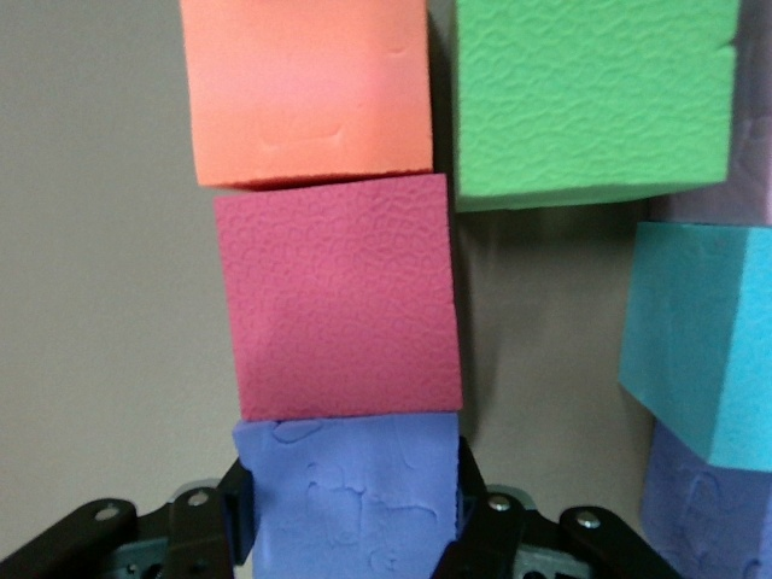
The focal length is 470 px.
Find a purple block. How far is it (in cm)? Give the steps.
Pixel: (355, 493)
Edge pixels: (255, 501), (454, 495)
Apparent span = √((454 − 255)² + (501 − 495)²) = 199 px
Real span ≈ 5.3 cm
Depth = focal length × real span / apparent span = 470 × 5.3 / 199 = 12.5 cm
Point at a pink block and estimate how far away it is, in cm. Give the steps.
Pixel: (339, 282)
Edge pixels: (329, 186), (347, 415)
Apparent span = √((347 − 329)² + (415 − 186)²) = 230 px
Real span ≈ 5.7 cm
Depth = focal length × real span / apparent span = 470 × 5.7 / 230 = 11.6 cm
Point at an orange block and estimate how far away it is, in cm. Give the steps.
Pixel: (309, 91)
Edge pixels: (190, 96), (428, 86)
Apparent span = √((428 − 190)² + (96 − 86)²) = 238 px
Real span ≈ 5.8 cm
Depth = focal length × real span / apparent span = 470 × 5.8 / 238 = 11.5 cm
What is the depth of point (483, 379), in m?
0.178
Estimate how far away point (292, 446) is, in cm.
12.2
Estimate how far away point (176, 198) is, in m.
0.178
